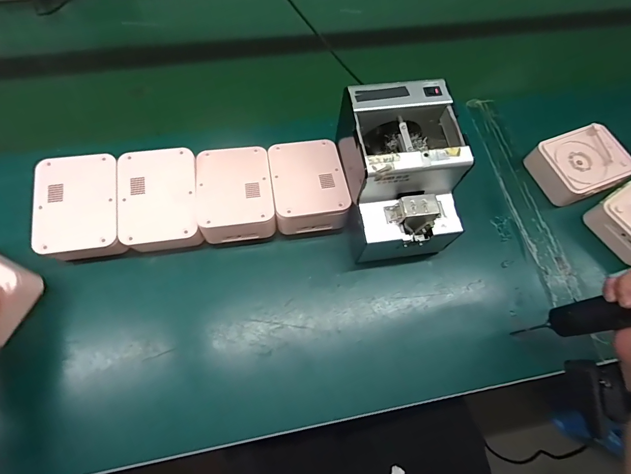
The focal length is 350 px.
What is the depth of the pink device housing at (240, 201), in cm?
48.0
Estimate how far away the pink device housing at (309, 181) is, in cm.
49.0
